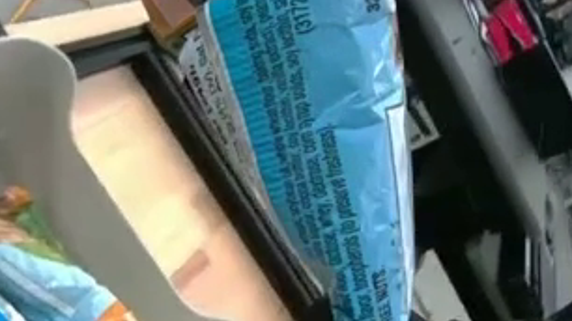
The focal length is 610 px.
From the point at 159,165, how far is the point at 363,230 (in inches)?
14.66

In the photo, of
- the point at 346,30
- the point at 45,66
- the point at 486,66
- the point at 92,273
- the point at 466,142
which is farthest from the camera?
the point at 486,66

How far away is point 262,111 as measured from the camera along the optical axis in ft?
0.264

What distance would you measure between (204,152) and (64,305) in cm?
21.5

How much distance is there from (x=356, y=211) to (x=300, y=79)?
19mm

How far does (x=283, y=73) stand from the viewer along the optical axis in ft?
0.260

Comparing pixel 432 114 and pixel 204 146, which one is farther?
pixel 432 114

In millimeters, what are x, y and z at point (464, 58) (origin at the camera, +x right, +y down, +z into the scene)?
(227, -128, 777)

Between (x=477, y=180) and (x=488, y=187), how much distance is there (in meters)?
0.017

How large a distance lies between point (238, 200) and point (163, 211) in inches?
2.85

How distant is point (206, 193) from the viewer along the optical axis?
1.539ft

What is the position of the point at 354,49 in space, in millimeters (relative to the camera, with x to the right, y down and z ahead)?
(9, -14, 78)

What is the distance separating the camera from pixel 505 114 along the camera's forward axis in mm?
882

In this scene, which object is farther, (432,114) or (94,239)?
(432,114)

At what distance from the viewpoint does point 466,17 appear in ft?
3.029

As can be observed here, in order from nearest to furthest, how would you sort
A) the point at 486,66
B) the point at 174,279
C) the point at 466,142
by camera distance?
1. the point at 174,279
2. the point at 466,142
3. the point at 486,66

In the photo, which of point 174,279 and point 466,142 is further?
point 466,142

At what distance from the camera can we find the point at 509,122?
891 mm

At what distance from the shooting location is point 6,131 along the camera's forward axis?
1.001ft

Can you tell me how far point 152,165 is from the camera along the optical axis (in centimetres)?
43.2

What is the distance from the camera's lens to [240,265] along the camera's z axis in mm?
461

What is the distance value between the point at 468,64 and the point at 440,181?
6.16 inches

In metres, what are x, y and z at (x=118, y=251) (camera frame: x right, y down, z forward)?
(-0.086, 0.047, 0.311)
